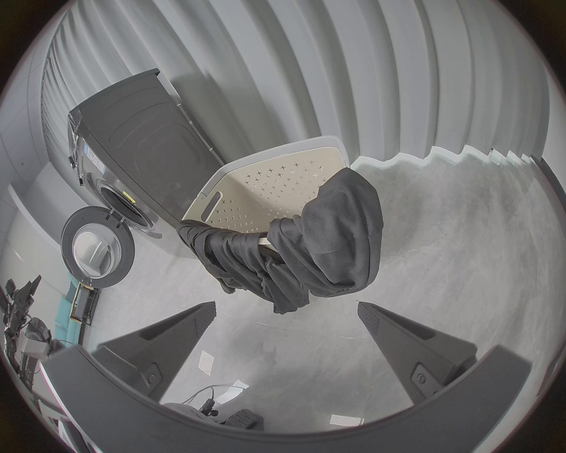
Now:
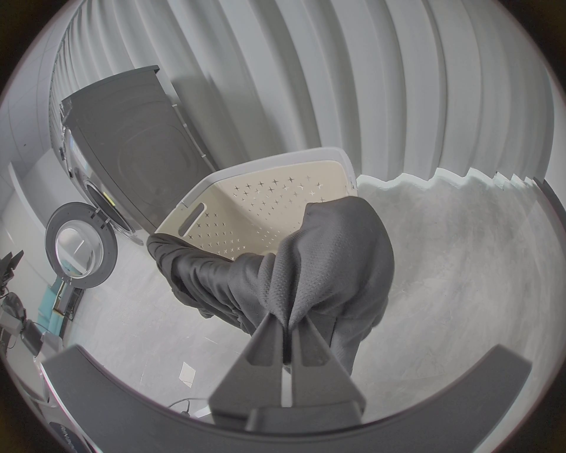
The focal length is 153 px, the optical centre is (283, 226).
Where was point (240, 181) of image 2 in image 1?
[251, 169]
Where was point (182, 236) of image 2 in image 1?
[205, 221]
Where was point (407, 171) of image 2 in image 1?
[404, 150]
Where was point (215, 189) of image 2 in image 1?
[229, 178]
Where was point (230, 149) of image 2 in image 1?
[234, 140]
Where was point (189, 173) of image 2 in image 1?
[200, 166]
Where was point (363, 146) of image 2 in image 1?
[360, 128]
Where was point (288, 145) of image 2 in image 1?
[289, 134]
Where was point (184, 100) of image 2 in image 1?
[186, 99]
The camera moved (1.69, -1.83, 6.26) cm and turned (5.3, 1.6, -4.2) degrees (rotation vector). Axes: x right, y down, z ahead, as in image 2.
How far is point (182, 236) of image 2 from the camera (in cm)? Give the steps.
In image 1: (205, 221)
Lens distortion: too large to triangulate
Depth by eye ≈ 33.4 cm
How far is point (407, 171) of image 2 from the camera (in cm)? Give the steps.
In image 1: (404, 150)
Lens distortion: too large to triangulate
Depth by eye ≈ 58.6 cm
